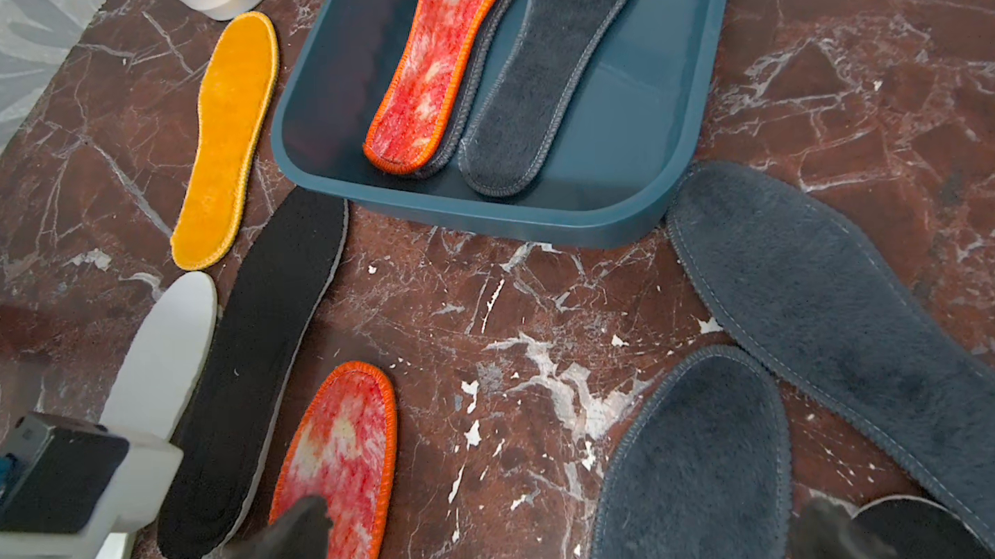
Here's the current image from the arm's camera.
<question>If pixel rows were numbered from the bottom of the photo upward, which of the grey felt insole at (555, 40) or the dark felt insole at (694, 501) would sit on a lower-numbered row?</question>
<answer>The dark felt insole</answer>
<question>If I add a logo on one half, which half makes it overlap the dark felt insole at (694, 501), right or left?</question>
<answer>Right</answer>
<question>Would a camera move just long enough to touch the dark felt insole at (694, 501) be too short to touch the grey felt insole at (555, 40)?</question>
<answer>Yes</answer>
